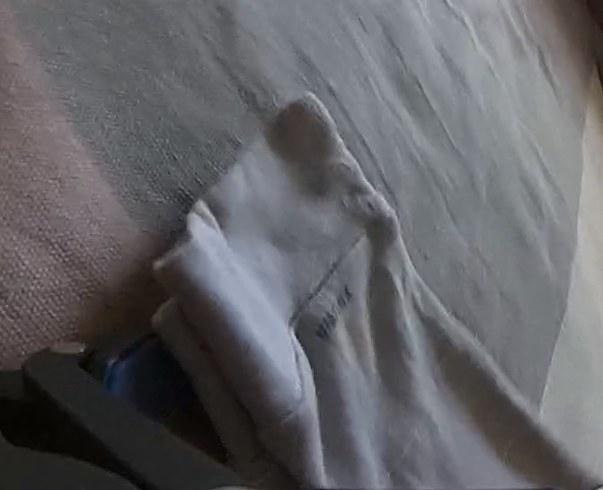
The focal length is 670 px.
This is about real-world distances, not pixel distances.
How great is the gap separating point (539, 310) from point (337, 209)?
168 millimetres

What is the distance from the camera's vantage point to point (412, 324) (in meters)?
0.202

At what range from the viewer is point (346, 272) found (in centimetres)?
17.2

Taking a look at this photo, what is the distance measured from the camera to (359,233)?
0.179m

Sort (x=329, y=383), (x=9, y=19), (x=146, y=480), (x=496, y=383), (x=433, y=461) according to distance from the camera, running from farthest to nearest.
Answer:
1. (x=496, y=383)
2. (x=433, y=461)
3. (x=329, y=383)
4. (x=9, y=19)
5. (x=146, y=480)

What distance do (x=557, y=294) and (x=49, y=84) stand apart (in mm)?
269

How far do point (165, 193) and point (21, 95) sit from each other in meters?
0.043

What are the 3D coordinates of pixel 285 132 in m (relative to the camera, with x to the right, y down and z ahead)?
(-0.004, -0.029, 0.174)

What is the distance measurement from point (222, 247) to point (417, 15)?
0.208 metres

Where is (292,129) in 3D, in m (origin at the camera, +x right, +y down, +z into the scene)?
(-0.003, -0.030, 0.175)

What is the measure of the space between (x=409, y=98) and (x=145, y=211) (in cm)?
15.2

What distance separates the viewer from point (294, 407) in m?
0.132

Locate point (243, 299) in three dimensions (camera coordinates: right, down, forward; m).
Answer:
(-0.012, 0.011, 0.134)

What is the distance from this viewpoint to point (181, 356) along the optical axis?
125mm

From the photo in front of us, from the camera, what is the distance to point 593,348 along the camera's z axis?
34.6 centimetres

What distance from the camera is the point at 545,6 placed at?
1.888 ft

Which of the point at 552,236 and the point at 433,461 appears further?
the point at 552,236

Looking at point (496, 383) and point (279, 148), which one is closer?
point (279, 148)

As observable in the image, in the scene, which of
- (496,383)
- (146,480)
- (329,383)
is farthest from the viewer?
(496,383)

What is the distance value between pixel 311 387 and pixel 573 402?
0.203 metres

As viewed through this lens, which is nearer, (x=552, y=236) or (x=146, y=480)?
(x=146, y=480)

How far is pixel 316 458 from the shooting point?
140 mm

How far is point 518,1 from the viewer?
1.599 ft
